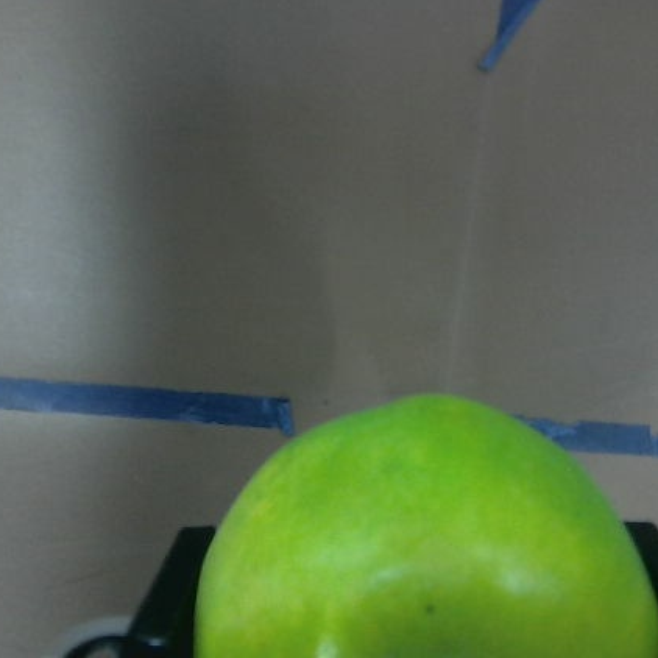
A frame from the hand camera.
vertical gripper-frame offset to the green apple located at (420, 526)? A rough figure will do. Use a full sentence.
For the arm to point straight at the green apple located at (420, 526), its up/down shift in the gripper's own frame is 1in up.

